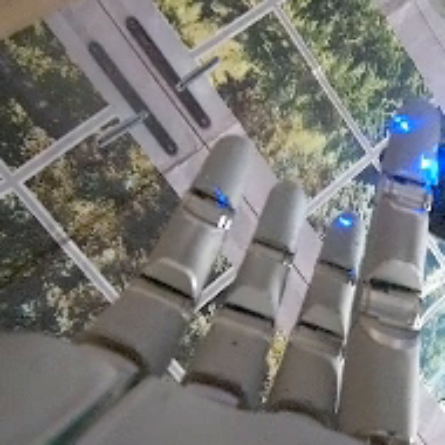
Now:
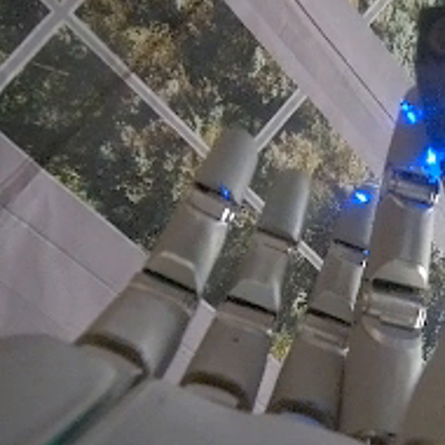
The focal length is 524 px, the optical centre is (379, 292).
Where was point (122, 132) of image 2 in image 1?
[49, 292]
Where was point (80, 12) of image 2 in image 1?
[30, 183]
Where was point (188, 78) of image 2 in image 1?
[125, 249]
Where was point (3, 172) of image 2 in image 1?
out of view
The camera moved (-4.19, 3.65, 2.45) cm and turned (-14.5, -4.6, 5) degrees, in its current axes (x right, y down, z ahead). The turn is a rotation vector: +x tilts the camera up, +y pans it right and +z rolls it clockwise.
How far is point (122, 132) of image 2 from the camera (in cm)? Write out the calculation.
Match in image 1: (49, 292)
Lens distortion: small, but non-square pixels can throw off triangulation
Depth by eye ≈ 51.2 cm
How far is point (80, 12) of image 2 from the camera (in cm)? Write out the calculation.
Match in image 1: (30, 183)
Lens distortion: small, but non-square pixels can throw off triangulation
Depth by eye ≈ 48.1 cm
